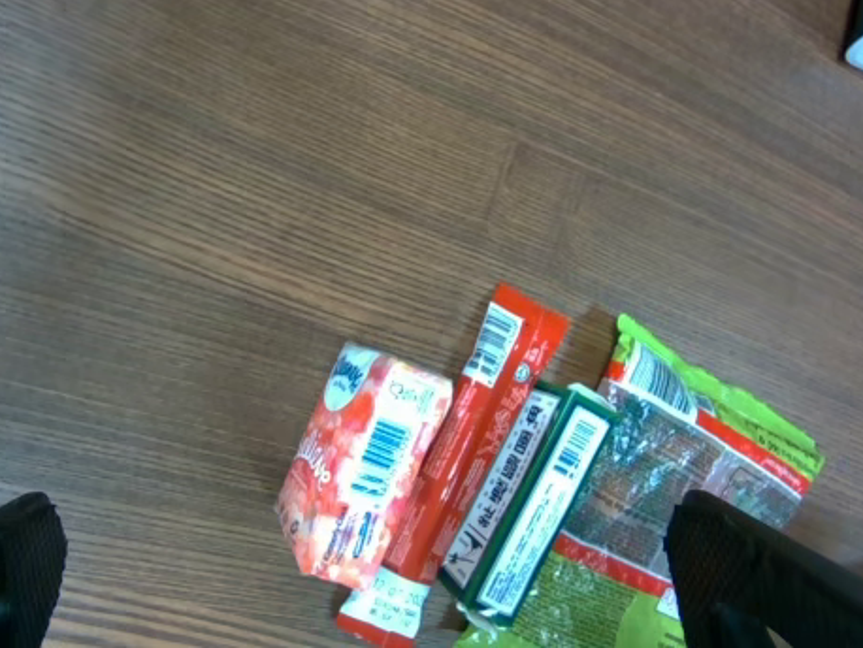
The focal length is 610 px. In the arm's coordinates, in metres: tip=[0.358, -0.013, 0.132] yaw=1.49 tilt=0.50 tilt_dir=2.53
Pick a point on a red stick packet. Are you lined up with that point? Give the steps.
Red stick packet: pixel (524, 328)
Where the gripper would land: (266, 386)
Offset right in the picture ≈ 0.106 m
Offset up in the picture ≈ 0.022 m
Picture right, in the arm's axes = (cos(yaw), sin(yaw)) = (cos(1.49), sin(1.49)) = (0.081, 0.997)
Picture up, in the arm's axes = (-sin(yaw), cos(yaw)) = (-0.997, 0.081)
Move = offset right · picture right + offset up · picture up = 0.106 · (0.081, 0.997) + 0.022 · (-0.997, 0.081) = (-0.013, 0.107) m
Goal = tip + move = (0.358, -0.013) + (-0.013, 0.107) = (0.345, 0.094) m
Length of the move = √((-0.013)² + 0.107²) = 0.108 m
Lined up (within 0.02 m)? 0.108 ≥ 0.02, so no
